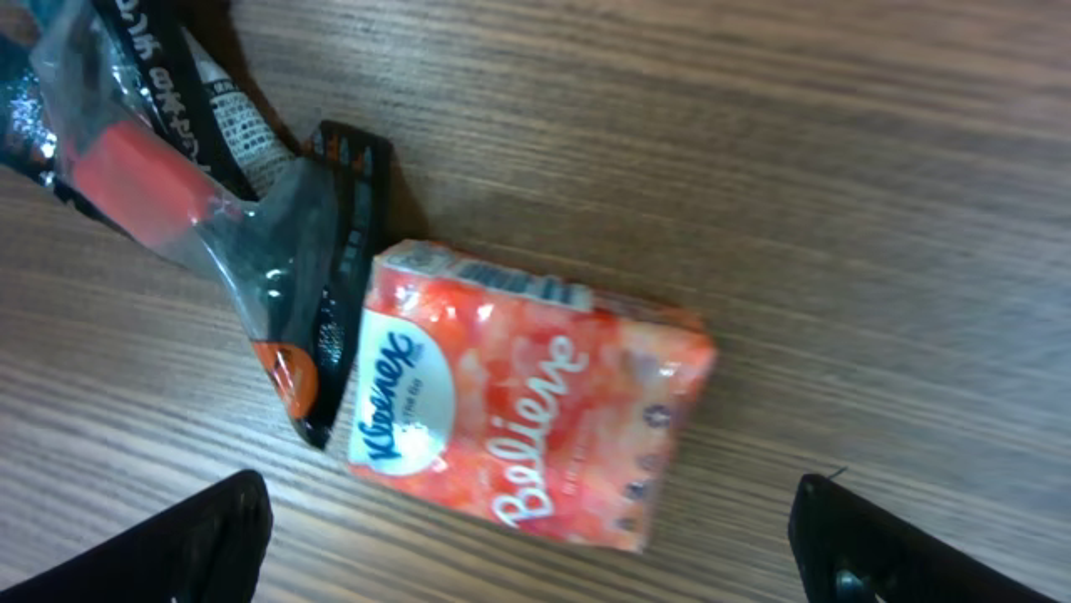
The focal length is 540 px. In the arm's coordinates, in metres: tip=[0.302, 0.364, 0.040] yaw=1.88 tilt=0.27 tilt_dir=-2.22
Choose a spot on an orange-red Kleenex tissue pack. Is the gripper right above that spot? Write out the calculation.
Orange-red Kleenex tissue pack: pixel (527, 411)
Spot straight below the gripper: (543, 450)
Error right in the picture ≈ -0.004 m
Error up in the picture ≈ 0.008 m
Picture right, in the arm's axes = (cos(yaw), sin(yaw)) = (cos(1.88), sin(1.88)) = (-0.304, 0.953)
Picture up, in the arm's axes = (-sin(yaw), cos(yaw)) = (-0.953, -0.304)
Move = error right × picture right + error up × picture up = -0.004 × (-0.304, 0.953) + 0.008 × (-0.953, -0.304) = (-0.006, -0.006) m
Target = tip + move = (0.302, 0.364) + (-0.006, -0.006) = (0.296, 0.358) m
Length of the move = √((-0.006)² + (-0.006)²) = 0.008 m
Lined up (within 0.02 m)? 0.008 < 0.02, so yes
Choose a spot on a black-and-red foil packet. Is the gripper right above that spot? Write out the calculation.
Black-and-red foil packet: pixel (186, 153)
Spot straight below the gripper: (543, 450)
Error right in the picture ≈ -0.084 m
Error up in the picture ≈ 0.060 m
Picture right, in the arm's axes = (cos(yaw), sin(yaw)) = (cos(1.88), sin(1.88)) = (-0.304, 0.953)
Picture up, in the arm's axes = (-sin(yaw), cos(yaw)) = (-0.953, -0.304)
Move = error right × picture right + error up × picture up = -0.084 × (-0.304, 0.953) + 0.060 × (-0.953, -0.304) = (-0.032, -0.098) m
Target = tip + move = (0.302, 0.364) + (-0.032, -0.098) = (0.270, 0.266) m
Length of the move = √((-0.032)² + (-0.098)²) = 0.103 m
Lined up (within 0.02 m)? 0.103 ≥ 0.02, so no
